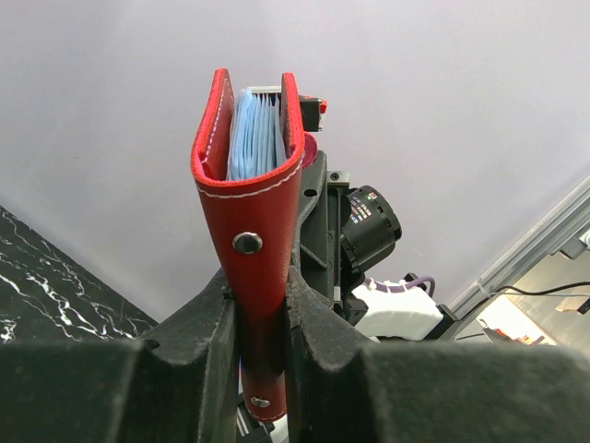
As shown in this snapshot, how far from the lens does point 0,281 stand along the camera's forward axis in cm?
57.1

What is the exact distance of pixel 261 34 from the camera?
66.6 centimetres

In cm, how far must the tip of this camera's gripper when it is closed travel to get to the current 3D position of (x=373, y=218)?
20.3

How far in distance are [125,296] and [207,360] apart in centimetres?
77.5

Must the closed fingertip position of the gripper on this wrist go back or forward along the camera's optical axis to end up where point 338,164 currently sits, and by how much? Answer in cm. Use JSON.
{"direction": "forward", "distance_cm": 56.4}

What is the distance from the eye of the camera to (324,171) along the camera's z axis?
255 millimetres

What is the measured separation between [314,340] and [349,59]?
66.6 cm

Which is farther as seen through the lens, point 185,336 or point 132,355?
point 185,336

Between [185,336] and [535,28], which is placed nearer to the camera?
[185,336]

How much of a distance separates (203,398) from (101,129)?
756mm

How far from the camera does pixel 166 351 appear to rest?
0.069m

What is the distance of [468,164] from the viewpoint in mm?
711

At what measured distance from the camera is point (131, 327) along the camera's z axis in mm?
701

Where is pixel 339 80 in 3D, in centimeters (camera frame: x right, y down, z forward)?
(7.5, -23.7, 68.0)

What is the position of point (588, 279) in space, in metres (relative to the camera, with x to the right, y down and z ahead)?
(0.507, 0.100, 0.717)

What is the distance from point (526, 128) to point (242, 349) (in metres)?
0.725

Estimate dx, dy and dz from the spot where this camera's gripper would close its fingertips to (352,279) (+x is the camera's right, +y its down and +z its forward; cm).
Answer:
(6.4, 3.2, 21.2)

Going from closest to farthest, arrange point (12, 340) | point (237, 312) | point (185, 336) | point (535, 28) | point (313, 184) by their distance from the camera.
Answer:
point (185, 336), point (237, 312), point (313, 184), point (12, 340), point (535, 28)

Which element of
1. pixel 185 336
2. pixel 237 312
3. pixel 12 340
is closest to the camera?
pixel 185 336

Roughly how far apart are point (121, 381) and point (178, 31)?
29.17 inches

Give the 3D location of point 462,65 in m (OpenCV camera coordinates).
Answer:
(0.273, -0.255, 0.670)

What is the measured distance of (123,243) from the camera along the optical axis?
76.2 cm

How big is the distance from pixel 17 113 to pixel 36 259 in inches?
11.00

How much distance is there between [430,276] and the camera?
0.764 metres

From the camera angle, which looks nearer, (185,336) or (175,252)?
(185,336)

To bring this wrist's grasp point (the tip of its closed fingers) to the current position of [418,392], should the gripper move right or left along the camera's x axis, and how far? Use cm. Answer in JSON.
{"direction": "right", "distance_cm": 2.3}

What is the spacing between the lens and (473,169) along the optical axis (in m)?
0.713
